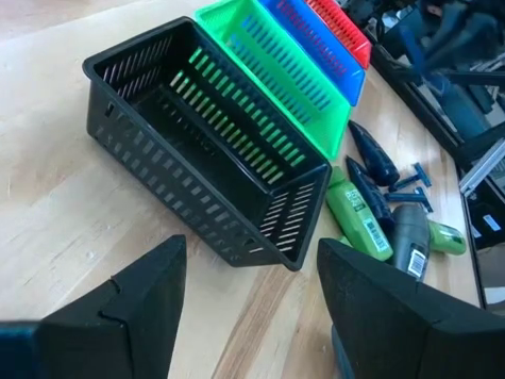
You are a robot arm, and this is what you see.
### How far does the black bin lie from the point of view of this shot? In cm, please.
28.0 cm

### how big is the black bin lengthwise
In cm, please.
16.1 cm

